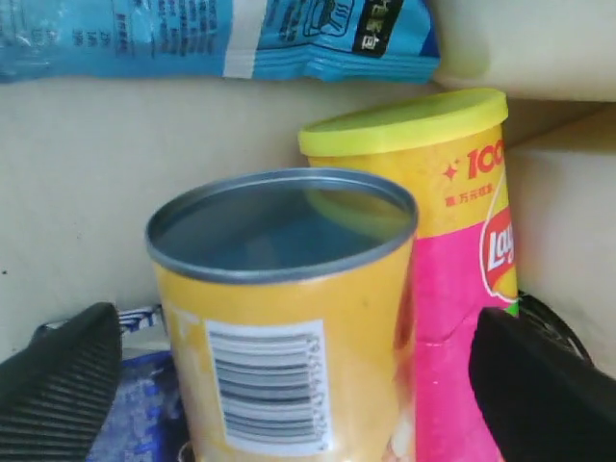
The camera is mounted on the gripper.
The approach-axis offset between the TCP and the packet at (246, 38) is 6 centimeters.
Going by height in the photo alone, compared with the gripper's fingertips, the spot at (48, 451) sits lower.
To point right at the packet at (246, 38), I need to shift 2 centimeters to the left and 7 centimeters up.
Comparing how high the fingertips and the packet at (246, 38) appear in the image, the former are lower.
